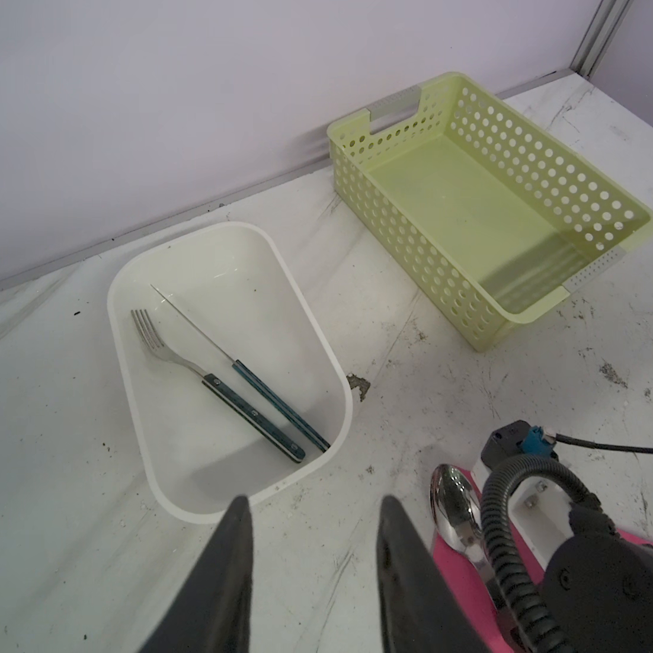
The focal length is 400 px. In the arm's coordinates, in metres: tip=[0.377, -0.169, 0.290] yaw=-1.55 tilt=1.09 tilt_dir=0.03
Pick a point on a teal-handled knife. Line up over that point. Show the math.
Teal-handled knife: pixel (191, 326)
Spot straight below the gripper: (326, 579)
Gap right in the picture ≈ -0.137 m
Gap up in the picture ≈ 0.208 m
Picture right, in the arm's axes = (cos(yaw), sin(yaw)) = (cos(-1.55), sin(-1.55)) = (0.021, -1.000)
Picture up, in the arm's axes = (-sin(yaw), cos(yaw)) = (1.000, 0.021)
Move = gap right × picture right + gap up × picture up = -0.137 × (0.021, -1.000) + 0.208 × (1.000, 0.021) = (0.205, 0.141) m
Target = tip + move = (0.377, -0.169) + (0.205, 0.141) = (0.582, -0.028) m
Distance to move = √(0.205² + 0.141²) = 0.249 m
Lined up before the move (within 0.02 m)? 0.249 ≥ 0.02, so no
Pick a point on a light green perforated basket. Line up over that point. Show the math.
Light green perforated basket: pixel (407, 237)
Spot straight below the gripper: (326, 579)
Gap right in the picture ≈ 0.092 m
Gap up in the picture ≈ 0.274 m
Picture right, in the arm's axes = (cos(yaw), sin(yaw)) = (cos(-1.55), sin(-1.55)) = (0.021, -1.000)
Picture up, in the arm's axes = (-sin(yaw), cos(yaw)) = (1.000, 0.021)
Move = gap right × picture right + gap up × picture up = 0.092 × (0.021, -1.000) + 0.274 × (1.000, 0.021) = (0.276, -0.086) m
Target = tip + move = (0.377, -0.169) + (0.276, -0.086) = (0.653, -0.255) m
Distance to move = √(0.276² + (-0.086)²) = 0.289 m
Lined up before the move (within 0.02 m)? 0.289 ≥ 0.02, so no
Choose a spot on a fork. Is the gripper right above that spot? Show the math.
Fork: pixel (154, 342)
Spot straight below the gripper: (326, 579)
Gap right in the picture ≈ -0.168 m
Gap up in the picture ≈ 0.188 m
Picture right, in the arm's axes = (cos(yaw), sin(yaw)) = (cos(-1.55), sin(-1.55)) = (0.021, -1.000)
Picture up, in the arm's axes = (-sin(yaw), cos(yaw)) = (1.000, 0.021)
Move = gap right × picture right + gap up × picture up = -0.168 × (0.021, -1.000) + 0.188 × (1.000, 0.021) = (0.184, 0.172) m
Target = tip + move = (0.377, -0.169) + (0.184, 0.172) = (0.561, 0.003) m
Distance to move = √(0.184² + 0.172²) = 0.252 m
Lined up (within 0.02 m)? 0.252 ≥ 0.02, so no
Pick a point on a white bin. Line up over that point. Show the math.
White bin: pixel (301, 314)
Spot straight below the gripper: (326, 579)
Gap right in the picture ≈ -0.017 m
Gap up in the picture ≈ 0.188 m
Picture right, in the arm's axes = (cos(yaw), sin(yaw)) = (cos(-1.55), sin(-1.55)) = (0.021, -1.000)
Picture up, in the arm's axes = (-sin(yaw), cos(yaw)) = (1.000, 0.021)
Move = gap right × picture right + gap up × picture up = -0.017 × (0.021, -1.000) + 0.188 × (1.000, 0.021) = (0.188, 0.021) m
Target = tip + move = (0.377, -0.169) + (0.188, 0.021) = (0.565, -0.148) m
Distance to move = √(0.188² + 0.021²) = 0.189 m
Lined up before the move (within 0.02 m)? 0.189 ≥ 0.02, so no
